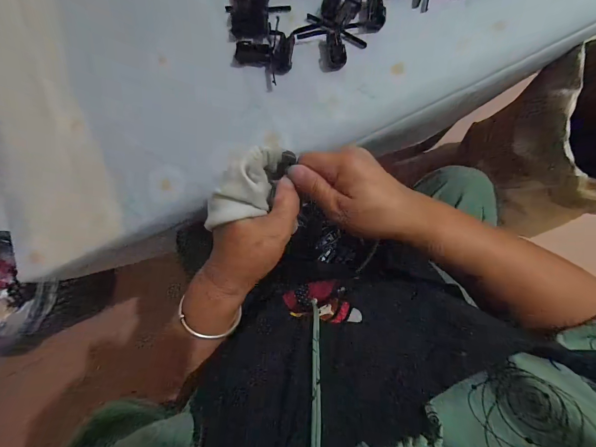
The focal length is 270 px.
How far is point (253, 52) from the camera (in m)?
0.323
